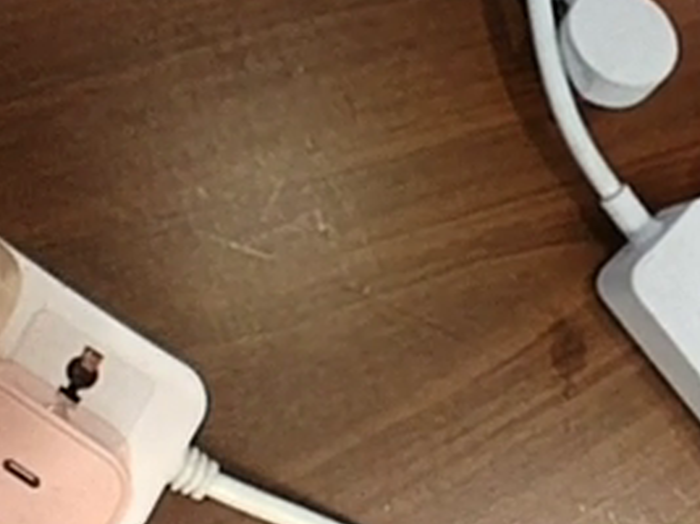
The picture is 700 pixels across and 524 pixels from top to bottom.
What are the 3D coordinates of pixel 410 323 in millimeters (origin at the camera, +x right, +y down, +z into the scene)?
(18, 18, 262)

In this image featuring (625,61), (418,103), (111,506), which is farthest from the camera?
(418,103)

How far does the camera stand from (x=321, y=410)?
0.253m

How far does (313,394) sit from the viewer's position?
0.829 ft

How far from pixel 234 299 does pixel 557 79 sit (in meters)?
0.115

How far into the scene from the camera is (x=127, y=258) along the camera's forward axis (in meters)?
0.243

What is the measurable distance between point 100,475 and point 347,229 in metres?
0.116

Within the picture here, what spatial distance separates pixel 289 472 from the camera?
0.818 feet

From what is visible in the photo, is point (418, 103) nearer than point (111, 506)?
No

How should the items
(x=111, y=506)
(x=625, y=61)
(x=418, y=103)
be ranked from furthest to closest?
(x=418, y=103) → (x=625, y=61) → (x=111, y=506)

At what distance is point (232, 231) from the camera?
251mm

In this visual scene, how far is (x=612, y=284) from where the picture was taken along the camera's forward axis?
0.874 ft

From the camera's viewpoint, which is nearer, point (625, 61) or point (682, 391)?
point (625, 61)

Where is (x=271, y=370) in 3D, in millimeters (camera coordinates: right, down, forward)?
(-23, 31, 250)

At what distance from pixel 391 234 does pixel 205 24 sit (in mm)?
83

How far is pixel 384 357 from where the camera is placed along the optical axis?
259 mm

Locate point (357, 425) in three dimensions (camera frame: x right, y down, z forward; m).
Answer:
(0.001, 0.047, 0.255)

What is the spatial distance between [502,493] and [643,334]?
67 mm

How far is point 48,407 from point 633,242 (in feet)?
0.593

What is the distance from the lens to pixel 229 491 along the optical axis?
0.233 m

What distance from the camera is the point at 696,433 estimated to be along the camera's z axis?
28.3 centimetres

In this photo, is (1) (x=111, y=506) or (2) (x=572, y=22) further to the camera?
(2) (x=572, y=22)
